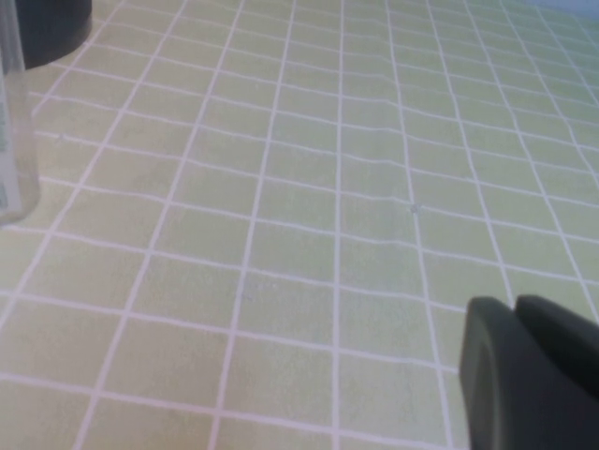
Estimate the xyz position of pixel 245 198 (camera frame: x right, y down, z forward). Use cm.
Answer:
(-3.6, -2.6, 38.6)

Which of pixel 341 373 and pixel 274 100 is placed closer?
pixel 341 373

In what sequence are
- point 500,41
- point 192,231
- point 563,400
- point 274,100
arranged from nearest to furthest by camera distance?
point 563,400 → point 192,231 → point 274,100 → point 500,41

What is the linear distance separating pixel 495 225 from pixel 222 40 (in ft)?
1.051

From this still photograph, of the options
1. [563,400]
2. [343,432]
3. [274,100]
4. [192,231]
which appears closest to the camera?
[563,400]

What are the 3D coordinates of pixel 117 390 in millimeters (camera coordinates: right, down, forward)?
(-83, 71, 264)

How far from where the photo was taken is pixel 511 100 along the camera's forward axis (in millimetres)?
566

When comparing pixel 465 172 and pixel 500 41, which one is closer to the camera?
pixel 465 172

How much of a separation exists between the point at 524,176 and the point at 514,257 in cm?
10.7

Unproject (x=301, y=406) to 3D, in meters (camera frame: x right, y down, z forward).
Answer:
(0.002, 0.081, 0.274)

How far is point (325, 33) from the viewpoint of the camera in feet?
1.990

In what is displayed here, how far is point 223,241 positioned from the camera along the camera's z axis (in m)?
0.350

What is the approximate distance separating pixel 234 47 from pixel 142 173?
223mm

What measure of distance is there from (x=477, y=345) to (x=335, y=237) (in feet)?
0.866

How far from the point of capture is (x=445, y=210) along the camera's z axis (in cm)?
41.5

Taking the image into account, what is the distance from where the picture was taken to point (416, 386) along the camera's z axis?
294mm

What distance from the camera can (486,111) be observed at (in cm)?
54.1

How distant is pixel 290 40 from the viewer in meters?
0.582

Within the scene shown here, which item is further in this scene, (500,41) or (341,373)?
(500,41)

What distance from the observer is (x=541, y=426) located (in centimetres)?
7.2

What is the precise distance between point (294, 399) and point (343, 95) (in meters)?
0.321

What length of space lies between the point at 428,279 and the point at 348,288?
0.055 meters

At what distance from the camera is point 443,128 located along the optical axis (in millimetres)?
503
